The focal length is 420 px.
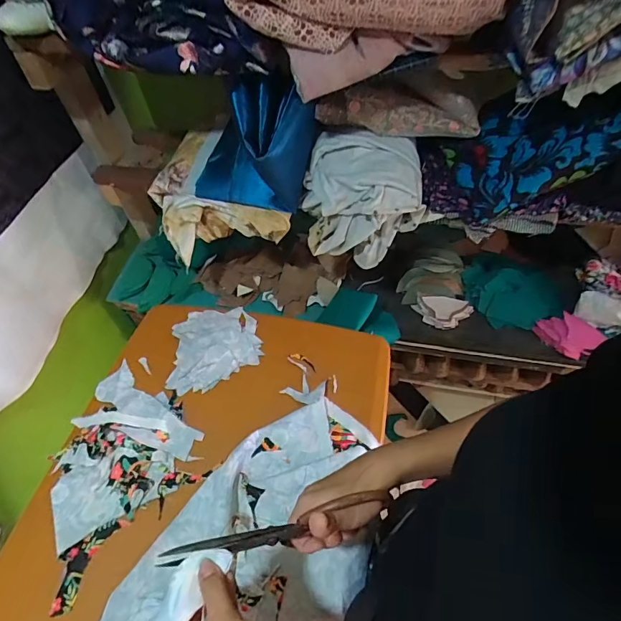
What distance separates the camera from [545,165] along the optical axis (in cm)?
59.0

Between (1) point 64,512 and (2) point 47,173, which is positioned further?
(2) point 47,173

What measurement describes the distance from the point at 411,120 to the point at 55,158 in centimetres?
69.9

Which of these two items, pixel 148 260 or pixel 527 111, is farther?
pixel 148 260

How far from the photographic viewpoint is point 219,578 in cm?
33.3

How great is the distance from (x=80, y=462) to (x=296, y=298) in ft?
1.691

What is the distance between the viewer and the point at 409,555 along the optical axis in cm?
42.4

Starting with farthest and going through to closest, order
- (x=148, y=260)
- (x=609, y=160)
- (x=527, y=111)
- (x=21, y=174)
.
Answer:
(x=148, y=260) → (x=21, y=174) → (x=609, y=160) → (x=527, y=111)

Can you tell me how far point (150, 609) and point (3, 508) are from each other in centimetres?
60.7

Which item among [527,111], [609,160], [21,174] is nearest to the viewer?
[527,111]

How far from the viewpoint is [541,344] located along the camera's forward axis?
0.818 meters

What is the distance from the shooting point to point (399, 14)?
0.478 meters

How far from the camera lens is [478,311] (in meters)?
0.855

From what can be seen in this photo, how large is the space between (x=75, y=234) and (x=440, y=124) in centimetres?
80.1

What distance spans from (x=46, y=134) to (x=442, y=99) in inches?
28.84

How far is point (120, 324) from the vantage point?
44.87 inches

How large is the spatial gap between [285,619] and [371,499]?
0.230 m

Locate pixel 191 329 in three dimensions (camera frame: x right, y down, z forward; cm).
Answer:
(-21.8, 3.5, 77.6)

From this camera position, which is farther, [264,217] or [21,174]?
[21,174]

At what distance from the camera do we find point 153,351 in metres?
0.776

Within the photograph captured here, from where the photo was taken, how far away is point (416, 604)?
1.322 feet

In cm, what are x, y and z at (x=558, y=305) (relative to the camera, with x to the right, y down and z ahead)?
(49.8, -1.1, 85.0)

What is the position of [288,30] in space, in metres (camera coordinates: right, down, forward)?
(-0.026, -0.332, 0.503)
